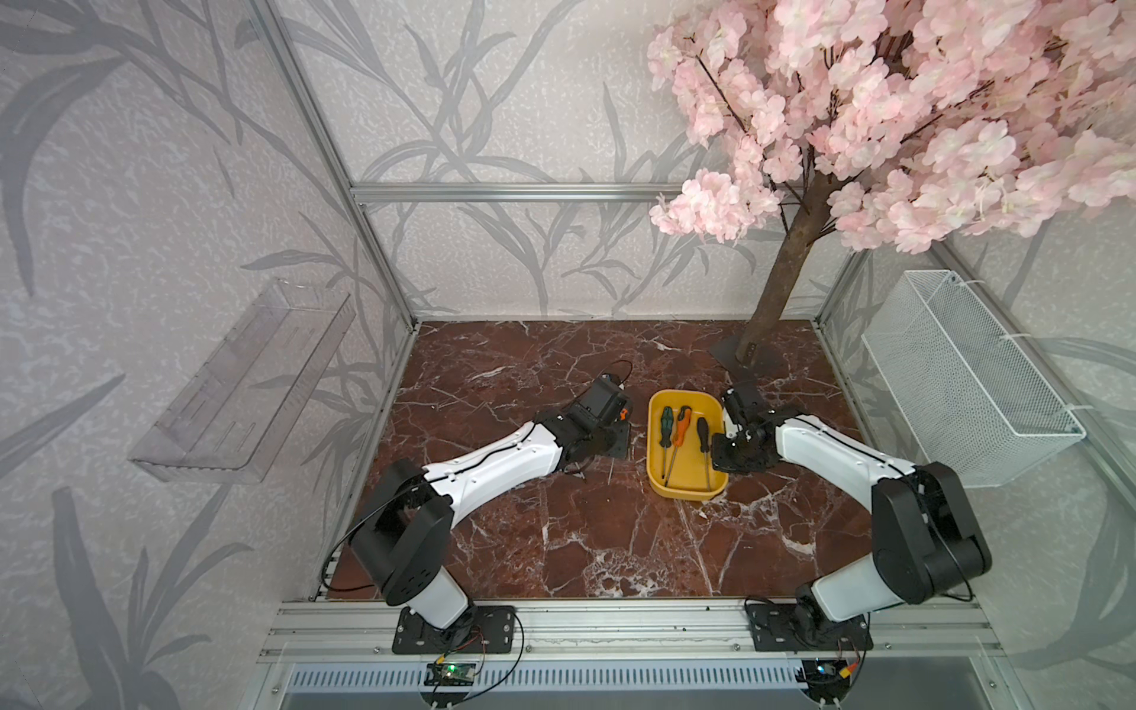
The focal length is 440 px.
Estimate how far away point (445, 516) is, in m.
0.435
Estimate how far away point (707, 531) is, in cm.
85.9
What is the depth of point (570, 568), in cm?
81.6
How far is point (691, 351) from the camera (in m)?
1.161
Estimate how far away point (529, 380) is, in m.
1.095
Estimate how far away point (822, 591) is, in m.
0.637
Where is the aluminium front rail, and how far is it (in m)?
(551, 631), 0.762 m
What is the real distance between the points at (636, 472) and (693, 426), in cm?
17.6
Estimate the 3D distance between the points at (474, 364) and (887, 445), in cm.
101.9
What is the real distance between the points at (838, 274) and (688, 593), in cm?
87.8
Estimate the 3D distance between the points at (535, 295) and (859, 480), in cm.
91.0
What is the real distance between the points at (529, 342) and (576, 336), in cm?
12.8
